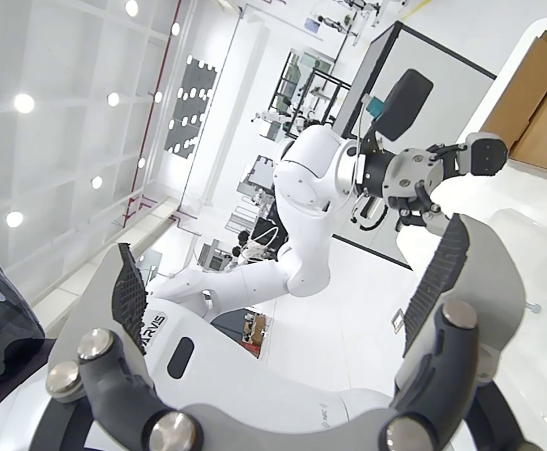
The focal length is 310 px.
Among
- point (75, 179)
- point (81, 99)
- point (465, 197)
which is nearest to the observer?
point (465, 197)

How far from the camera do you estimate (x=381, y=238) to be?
1.257 meters

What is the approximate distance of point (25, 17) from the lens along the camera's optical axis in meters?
3.048

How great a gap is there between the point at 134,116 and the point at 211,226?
2358 millimetres

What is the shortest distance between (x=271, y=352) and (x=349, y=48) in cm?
514.5

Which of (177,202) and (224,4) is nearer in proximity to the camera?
(224,4)

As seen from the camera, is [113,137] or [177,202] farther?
[177,202]

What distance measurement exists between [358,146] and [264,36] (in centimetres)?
602.3

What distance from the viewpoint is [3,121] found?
3.295 metres

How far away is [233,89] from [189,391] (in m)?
6.039

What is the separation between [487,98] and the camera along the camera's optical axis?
699 mm

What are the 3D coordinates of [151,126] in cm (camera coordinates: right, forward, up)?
(-224.5, 587.0, 176.5)

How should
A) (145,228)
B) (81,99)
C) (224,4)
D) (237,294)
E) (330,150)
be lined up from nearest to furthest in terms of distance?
1. (330,150)
2. (237,294)
3. (81,99)
4. (224,4)
5. (145,228)

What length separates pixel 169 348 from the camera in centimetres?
41.5

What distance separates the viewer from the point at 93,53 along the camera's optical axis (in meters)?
4.003

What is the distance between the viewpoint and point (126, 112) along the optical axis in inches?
197.34

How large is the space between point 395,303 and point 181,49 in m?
5.428

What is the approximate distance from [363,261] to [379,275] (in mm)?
563

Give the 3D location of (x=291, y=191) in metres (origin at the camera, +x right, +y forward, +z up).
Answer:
(0.022, 0.450, 0.046)

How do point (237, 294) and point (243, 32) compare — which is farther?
point (243, 32)

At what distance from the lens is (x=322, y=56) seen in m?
5.380

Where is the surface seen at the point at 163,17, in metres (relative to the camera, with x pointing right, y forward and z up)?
(-1.749, 4.981, 3.251)

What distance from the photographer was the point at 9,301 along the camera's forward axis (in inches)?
17.98
